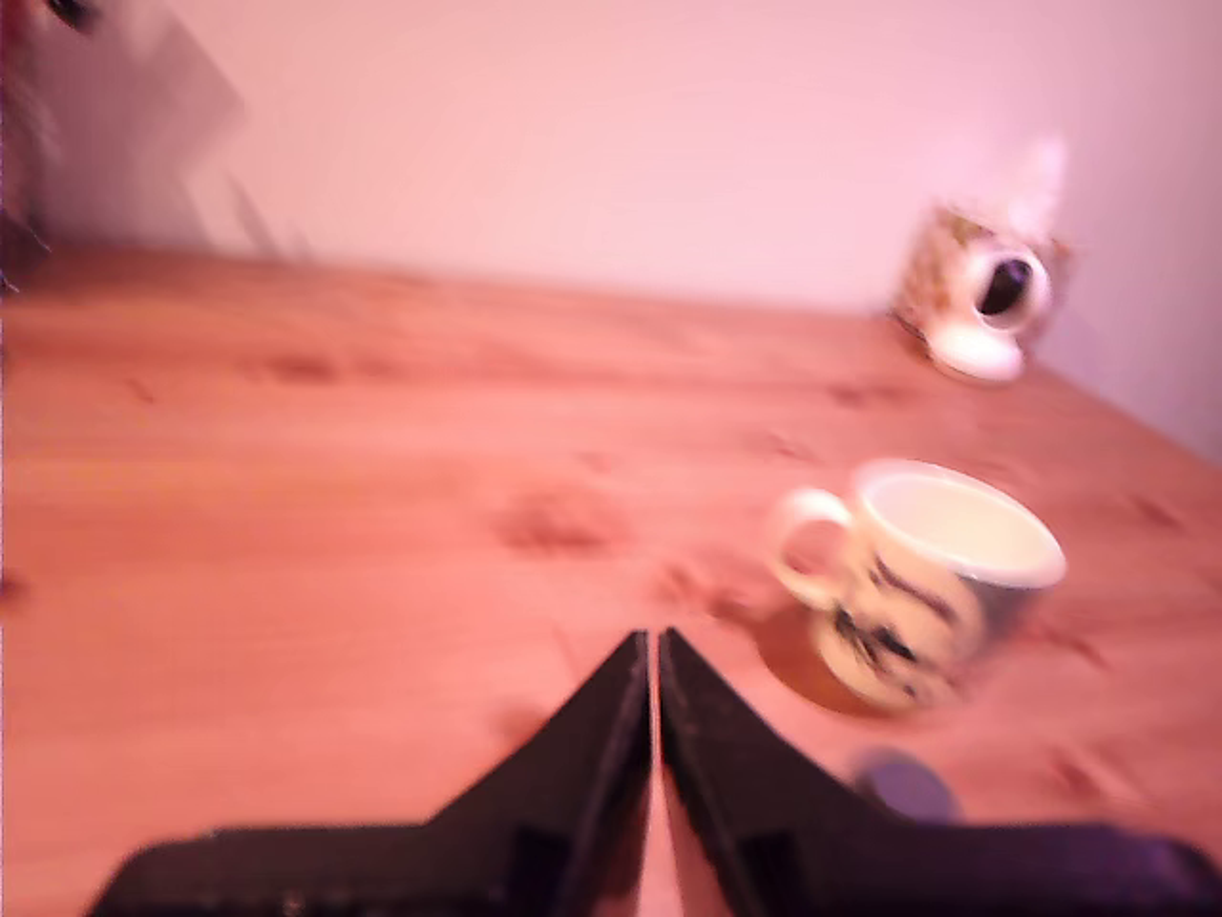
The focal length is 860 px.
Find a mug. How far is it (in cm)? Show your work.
Pixel: (951, 574)
Edge pixels: (815, 489), (992, 646)
Span in the image = sqrt((992 - 815)^2 + (646 - 489)^2) = 237 px
Actual span: about 9.5 cm
Distance = focal length * actual span / span in the image = 860 * 9.5 / 237 = 34.5 cm
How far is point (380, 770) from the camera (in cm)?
29.0
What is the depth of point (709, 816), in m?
0.08
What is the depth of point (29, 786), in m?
0.26
